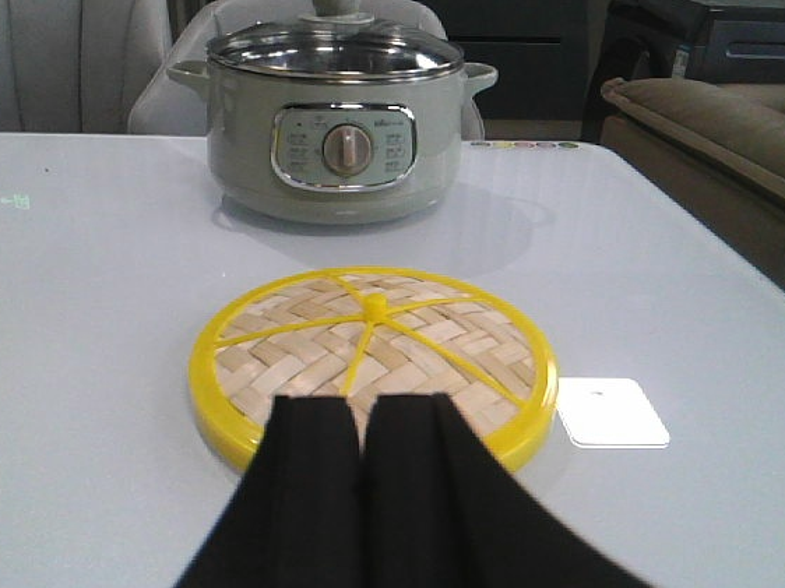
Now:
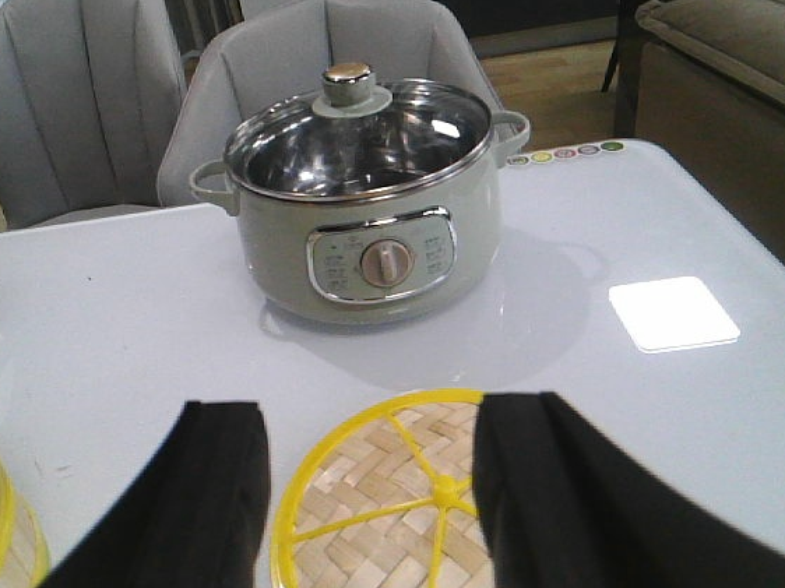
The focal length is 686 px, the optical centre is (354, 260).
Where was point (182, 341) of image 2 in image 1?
[131, 220]
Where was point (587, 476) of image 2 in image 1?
on the gripper
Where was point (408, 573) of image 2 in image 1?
[329, 365]
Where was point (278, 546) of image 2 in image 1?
[201, 351]
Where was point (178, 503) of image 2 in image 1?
on the gripper
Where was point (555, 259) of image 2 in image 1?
[505, 207]
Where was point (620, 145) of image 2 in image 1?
[576, 146]
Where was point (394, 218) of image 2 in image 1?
[360, 105]
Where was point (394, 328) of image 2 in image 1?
[344, 234]
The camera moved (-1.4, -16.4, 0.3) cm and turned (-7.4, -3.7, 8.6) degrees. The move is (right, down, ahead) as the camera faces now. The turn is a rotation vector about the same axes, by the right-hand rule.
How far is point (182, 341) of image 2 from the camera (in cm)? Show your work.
Same point in image 1: (131, 220)
Lens distortion: small
Corrected for the turn = (131, 220) rotated by (7.4, 3.7, -8.6) degrees = (166, 162)
Parallax in y = 162 - 341 = -179 px
Pixels from centre = 162 - 260 = -98 px
Depth = (focal length * move down - pixels from centre * move ahead) / parallax = (686 * (-16.4) - (-98) * 0.3) / (-179) = (-11250.4 - (-29.4)) / (-179) = -11221 / (-179) = 62.7 cm
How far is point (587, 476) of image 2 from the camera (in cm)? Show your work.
Same point in image 1: it moves with the camera, so can't triangulate
Depth by eye ≈ 8.4 cm
